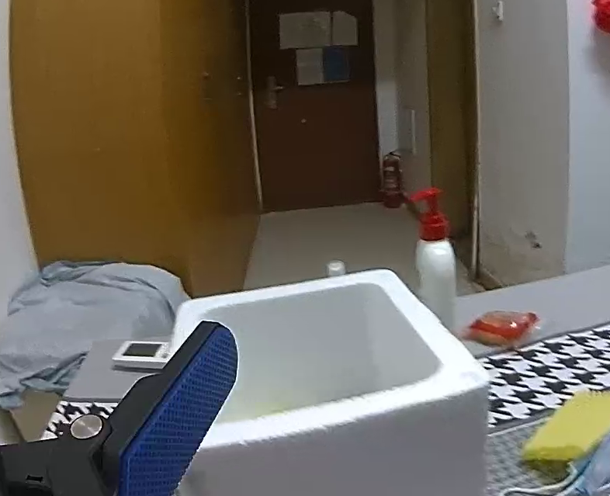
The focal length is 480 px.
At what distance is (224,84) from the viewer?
2551 millimetres

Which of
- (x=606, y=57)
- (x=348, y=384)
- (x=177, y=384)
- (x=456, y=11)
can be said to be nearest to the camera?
(x=177, y=384)

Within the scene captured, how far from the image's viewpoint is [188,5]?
166.2cm

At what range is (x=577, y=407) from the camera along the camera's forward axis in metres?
0.372

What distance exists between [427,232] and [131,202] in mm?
1235

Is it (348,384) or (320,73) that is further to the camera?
(320,73)

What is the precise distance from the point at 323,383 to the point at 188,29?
5.372 feet

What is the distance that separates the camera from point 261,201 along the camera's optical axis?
4.123 m

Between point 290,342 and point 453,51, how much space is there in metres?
2.758

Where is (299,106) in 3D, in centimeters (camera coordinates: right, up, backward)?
(-7.4, 115.7, -386.2)

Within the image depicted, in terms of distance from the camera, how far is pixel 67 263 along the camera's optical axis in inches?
60.85

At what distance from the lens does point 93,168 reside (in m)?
1.453

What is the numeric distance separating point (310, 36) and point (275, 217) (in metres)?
1.523

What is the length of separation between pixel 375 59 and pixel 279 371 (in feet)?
12.389

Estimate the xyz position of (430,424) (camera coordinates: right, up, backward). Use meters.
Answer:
(0.059, -0.092, -0.229)

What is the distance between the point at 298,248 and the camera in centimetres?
322.8

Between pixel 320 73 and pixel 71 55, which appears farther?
pixel 320 73

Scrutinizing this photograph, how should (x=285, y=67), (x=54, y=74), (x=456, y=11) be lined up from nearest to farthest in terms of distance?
(x=54, y=74), (x=456, y=11), (x=285, y=67)

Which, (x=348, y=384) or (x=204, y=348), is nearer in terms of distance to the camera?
(x=204, y=348)

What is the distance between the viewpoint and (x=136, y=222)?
1.514m

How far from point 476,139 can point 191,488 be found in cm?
223.2

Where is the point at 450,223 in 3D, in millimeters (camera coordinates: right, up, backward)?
(953, 157, -3038)

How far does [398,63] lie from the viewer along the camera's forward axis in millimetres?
3587
